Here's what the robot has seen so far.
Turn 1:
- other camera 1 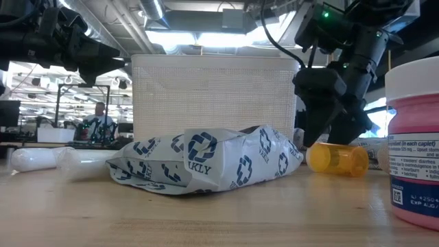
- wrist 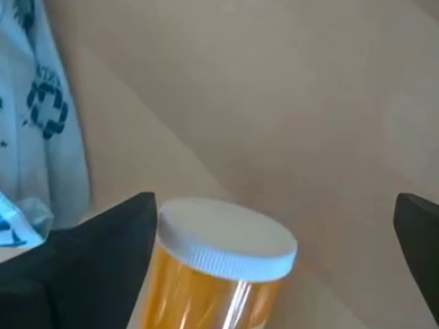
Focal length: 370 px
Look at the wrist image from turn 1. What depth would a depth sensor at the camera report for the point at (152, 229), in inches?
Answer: 4
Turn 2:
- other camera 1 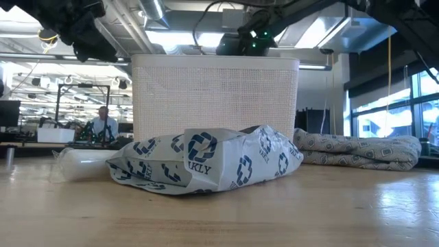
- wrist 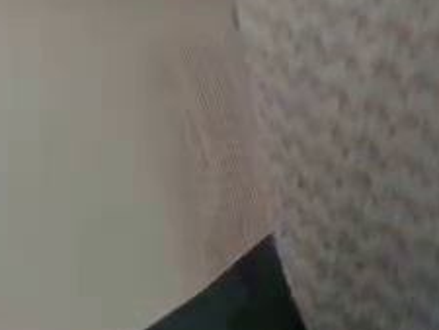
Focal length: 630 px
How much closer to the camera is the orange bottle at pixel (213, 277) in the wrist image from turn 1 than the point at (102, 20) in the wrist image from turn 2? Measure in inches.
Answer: 4
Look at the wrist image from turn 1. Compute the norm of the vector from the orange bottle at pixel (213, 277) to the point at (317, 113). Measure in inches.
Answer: 3
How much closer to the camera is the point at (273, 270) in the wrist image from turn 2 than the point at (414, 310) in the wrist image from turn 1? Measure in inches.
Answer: 2
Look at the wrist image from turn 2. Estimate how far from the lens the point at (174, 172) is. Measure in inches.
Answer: 9
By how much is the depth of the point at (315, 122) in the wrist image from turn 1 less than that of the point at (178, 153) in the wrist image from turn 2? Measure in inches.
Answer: 3
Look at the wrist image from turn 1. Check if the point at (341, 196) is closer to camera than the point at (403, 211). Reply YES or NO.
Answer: NO
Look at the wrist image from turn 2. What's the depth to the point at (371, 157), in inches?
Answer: 2
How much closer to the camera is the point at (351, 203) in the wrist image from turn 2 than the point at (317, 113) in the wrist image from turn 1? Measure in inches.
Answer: 3
